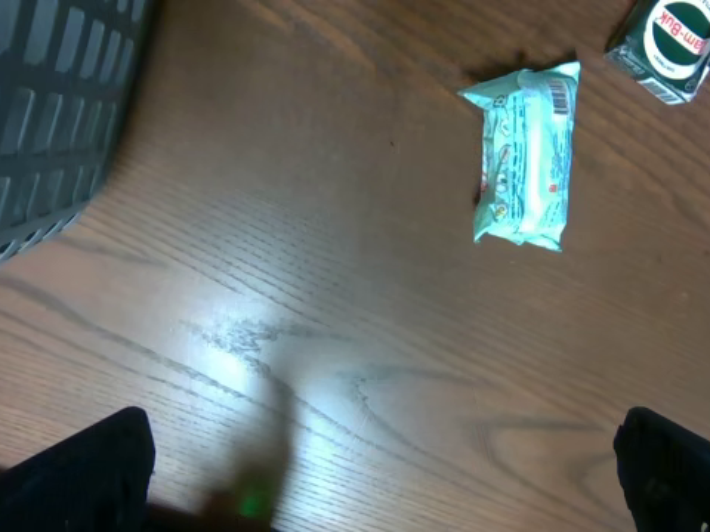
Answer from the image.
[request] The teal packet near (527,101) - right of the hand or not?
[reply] Yes
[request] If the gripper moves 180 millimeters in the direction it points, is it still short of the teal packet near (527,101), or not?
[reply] Yes
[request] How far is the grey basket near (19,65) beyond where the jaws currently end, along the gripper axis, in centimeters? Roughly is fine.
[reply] Approximately 11 centimeters.
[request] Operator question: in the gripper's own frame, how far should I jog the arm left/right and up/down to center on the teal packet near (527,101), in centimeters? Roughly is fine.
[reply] The gripper should go 9 centimeters to the right and 3 centimeters up.
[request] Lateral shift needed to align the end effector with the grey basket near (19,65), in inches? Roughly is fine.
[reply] Probably 5 inches to the left.
